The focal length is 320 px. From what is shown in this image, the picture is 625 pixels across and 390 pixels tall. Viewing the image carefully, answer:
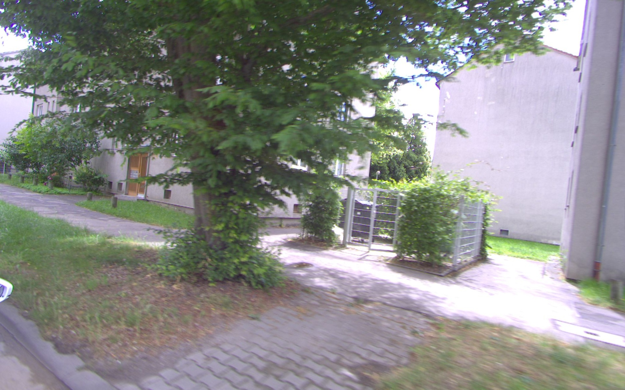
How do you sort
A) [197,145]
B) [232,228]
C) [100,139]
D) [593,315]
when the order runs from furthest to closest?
1. [593,315]
2. [100,139]
3. [232,228]
4. [197,145]

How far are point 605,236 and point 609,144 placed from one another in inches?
84.6

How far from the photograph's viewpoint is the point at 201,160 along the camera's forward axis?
396cm

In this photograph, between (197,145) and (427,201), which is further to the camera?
(427,201)

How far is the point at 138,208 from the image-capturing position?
38.8 ft

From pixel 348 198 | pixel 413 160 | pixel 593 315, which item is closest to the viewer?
pixel 593 315

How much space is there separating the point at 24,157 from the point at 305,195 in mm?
22221

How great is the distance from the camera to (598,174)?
26.0 feet

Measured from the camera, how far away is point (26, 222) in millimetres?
6675

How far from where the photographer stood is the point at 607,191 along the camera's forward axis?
7762mm

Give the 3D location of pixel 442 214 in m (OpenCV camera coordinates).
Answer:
(3.16, 0.25, 7.89)

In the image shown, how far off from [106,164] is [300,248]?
14.4 m

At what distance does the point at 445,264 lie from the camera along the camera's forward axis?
785 cm

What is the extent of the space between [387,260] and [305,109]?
565 cm

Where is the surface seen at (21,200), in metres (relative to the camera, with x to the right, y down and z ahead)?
(-10.40, -0.13, 11.43)

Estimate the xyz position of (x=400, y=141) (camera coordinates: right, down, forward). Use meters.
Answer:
(1.31, -0.90, 4.86)

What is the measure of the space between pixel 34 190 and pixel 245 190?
53.5ft

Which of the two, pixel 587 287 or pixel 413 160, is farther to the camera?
pixel 413 160

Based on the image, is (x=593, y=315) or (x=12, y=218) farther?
(x=12, y=218)

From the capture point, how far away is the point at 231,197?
13.4ft

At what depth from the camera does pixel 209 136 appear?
3446 mm

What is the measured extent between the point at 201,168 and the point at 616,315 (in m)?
6.96

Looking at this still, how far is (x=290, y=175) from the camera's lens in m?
4.51
